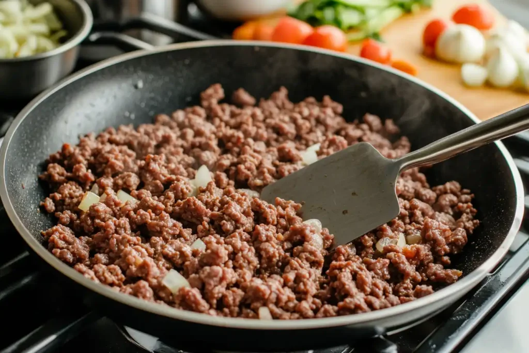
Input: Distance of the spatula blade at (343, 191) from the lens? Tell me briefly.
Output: Approximately 47.2 centimeters.
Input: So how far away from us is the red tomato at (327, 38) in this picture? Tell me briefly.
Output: Roughly 64.0 centimeters from the viewpoint.
